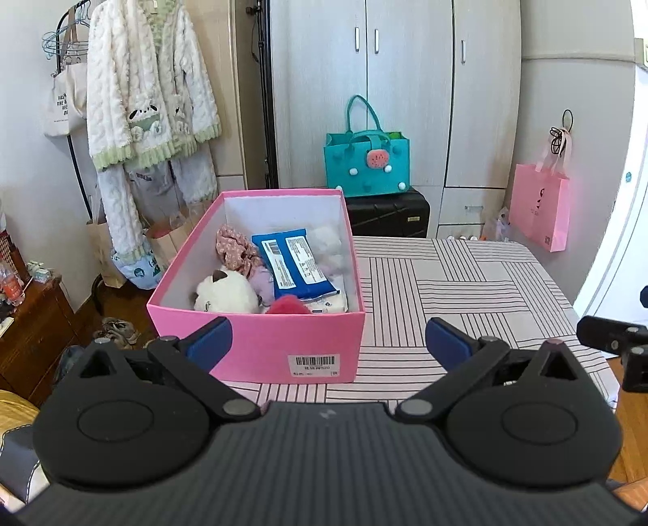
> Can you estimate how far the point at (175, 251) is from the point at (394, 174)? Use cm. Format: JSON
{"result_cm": 84.5}
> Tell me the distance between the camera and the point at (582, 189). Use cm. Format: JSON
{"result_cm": 71.3}
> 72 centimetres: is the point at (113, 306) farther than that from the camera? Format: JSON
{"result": true}
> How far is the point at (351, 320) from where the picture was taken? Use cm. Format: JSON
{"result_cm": 24.8}
